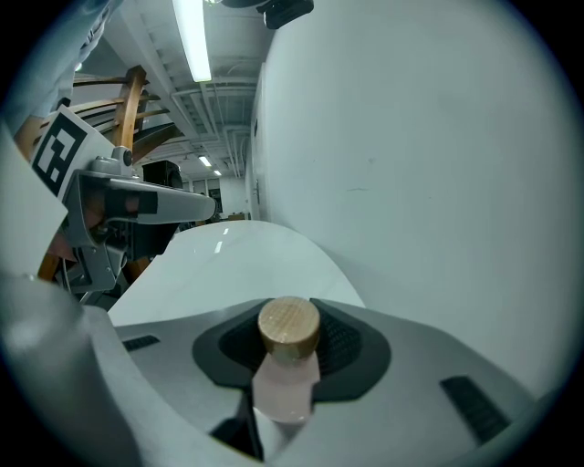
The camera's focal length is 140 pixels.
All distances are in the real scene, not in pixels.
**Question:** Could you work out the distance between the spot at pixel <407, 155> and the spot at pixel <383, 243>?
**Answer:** About 125 mm

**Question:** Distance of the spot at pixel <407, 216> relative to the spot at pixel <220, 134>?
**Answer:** About 2724 mm

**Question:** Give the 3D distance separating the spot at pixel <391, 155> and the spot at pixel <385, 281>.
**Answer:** About 183 mm

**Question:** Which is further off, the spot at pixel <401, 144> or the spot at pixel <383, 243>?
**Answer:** The spot at pixel <383, 243>

